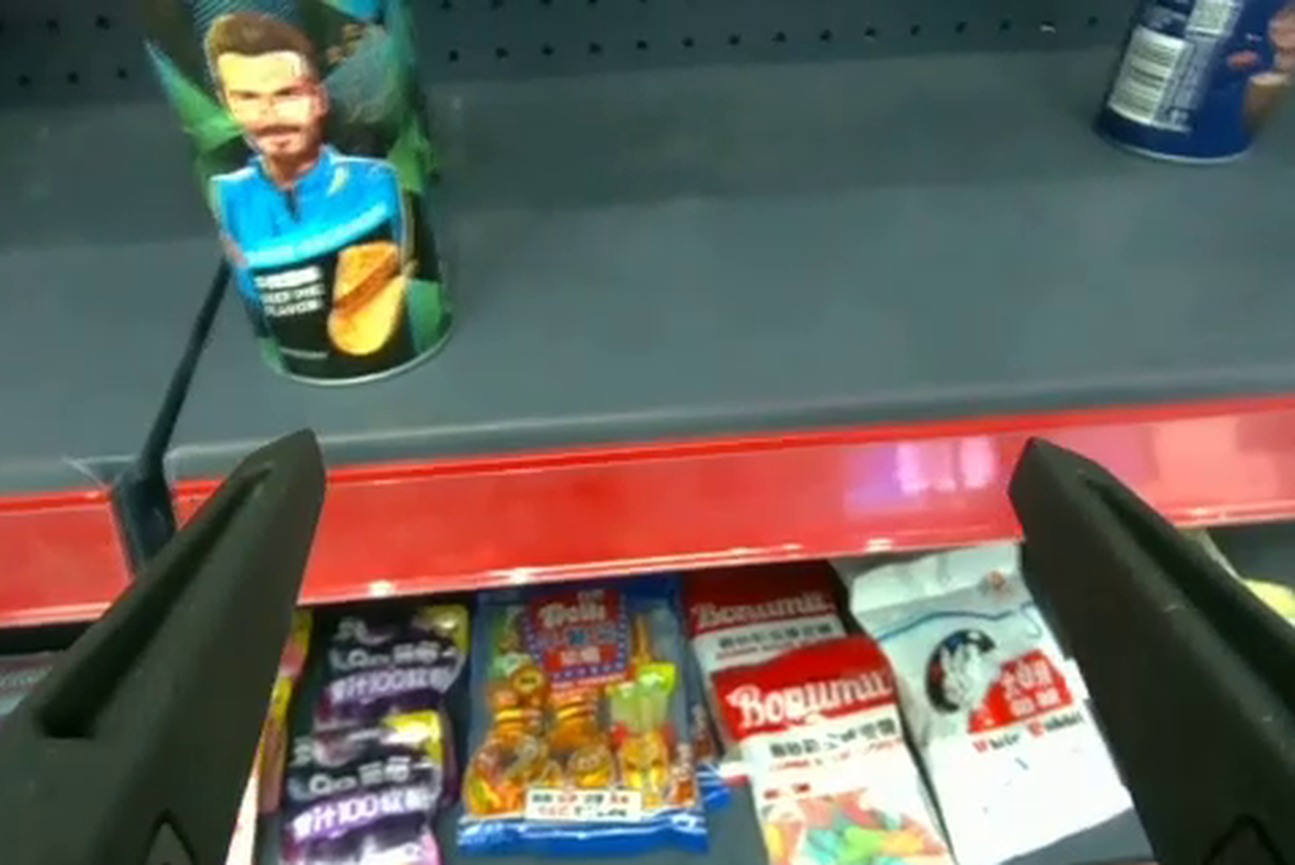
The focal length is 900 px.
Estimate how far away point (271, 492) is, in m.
0.111
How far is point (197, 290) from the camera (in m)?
0.331
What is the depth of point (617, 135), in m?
0.422
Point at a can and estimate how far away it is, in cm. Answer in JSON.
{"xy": [284, 72], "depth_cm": 22.0}
